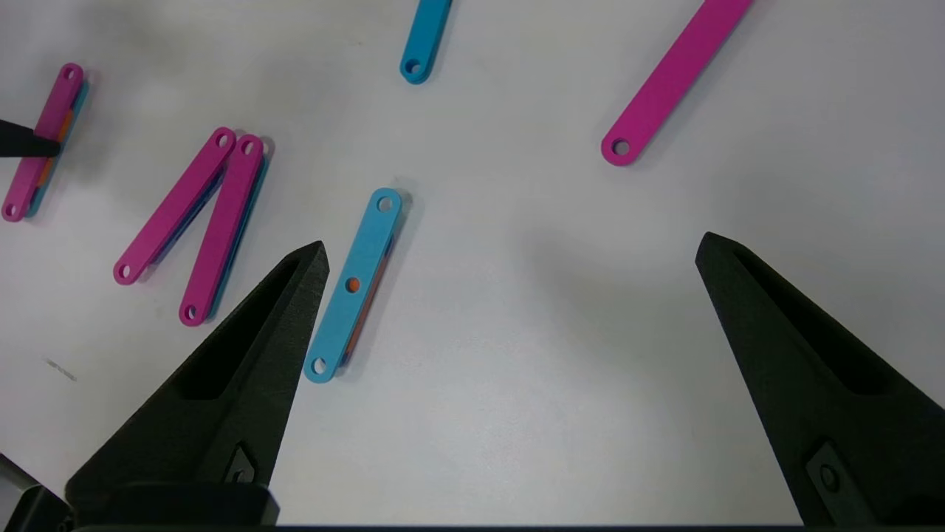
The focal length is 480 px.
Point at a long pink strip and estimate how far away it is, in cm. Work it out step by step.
Position in the image: (221, 233)
Opposite edges: (190, 325), (253, 135)
Span in the image = √((253 − 190)² + (325 − 135)²) = 200 px
True span ≈ 12.8 cm
Depth = focal length × true span / span in the image = 480 × 12.8 / 200 = 30.7 cm
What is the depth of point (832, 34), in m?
0.24
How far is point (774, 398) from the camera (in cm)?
9.2
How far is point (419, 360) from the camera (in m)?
0.27
